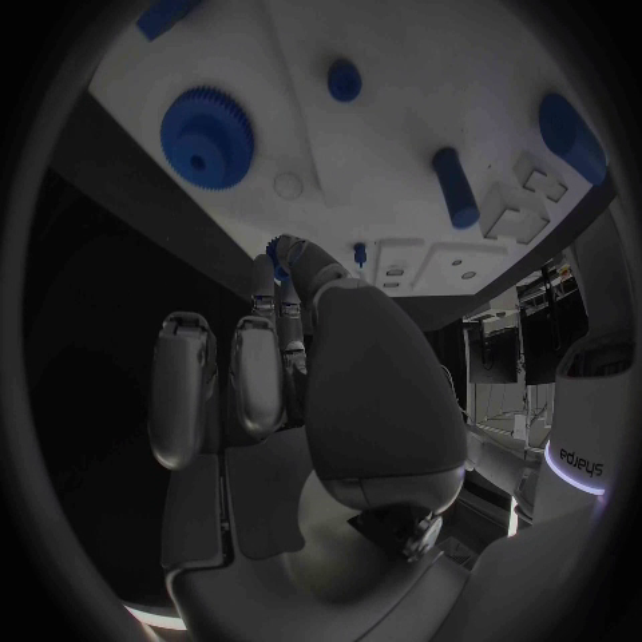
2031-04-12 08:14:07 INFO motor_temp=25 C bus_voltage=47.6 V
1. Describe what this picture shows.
A grey robot hand reaches toward a pale work surface holding a blue gear and several other blue parts, seen through a round wide-angle view.
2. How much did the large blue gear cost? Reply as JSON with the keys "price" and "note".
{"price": null, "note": "The price can't be told from the photo."}
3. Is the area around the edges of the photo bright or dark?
Dark, nearly black
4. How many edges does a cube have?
12 edges
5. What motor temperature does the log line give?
25 C
6. farther from camera: the blue peg at column 454, row 187 than the spot at pixel column 268, row 201? (yes/no)
no
